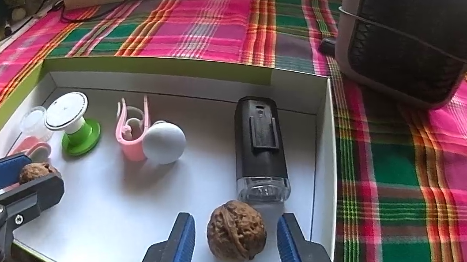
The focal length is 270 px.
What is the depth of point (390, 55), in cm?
17.0
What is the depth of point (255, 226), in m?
0.118
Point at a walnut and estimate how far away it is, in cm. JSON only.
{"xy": [236, 234], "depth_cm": 11.5}
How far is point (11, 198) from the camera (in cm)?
9.8
